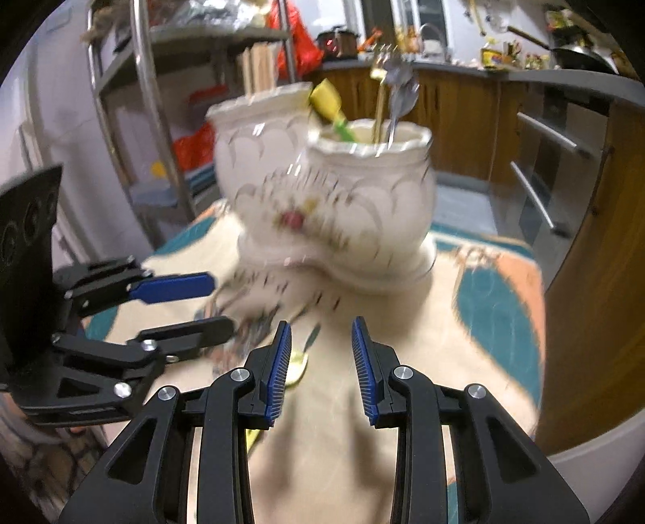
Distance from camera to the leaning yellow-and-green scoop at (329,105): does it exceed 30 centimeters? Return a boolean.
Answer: false
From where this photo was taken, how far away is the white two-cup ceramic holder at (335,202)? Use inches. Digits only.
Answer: 5.7
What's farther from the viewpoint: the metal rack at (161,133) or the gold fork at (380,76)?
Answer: metal rack
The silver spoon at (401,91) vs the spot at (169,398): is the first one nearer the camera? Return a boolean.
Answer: false
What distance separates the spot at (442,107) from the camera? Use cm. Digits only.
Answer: 107.4
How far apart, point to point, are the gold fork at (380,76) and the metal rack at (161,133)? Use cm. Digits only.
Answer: 44.0
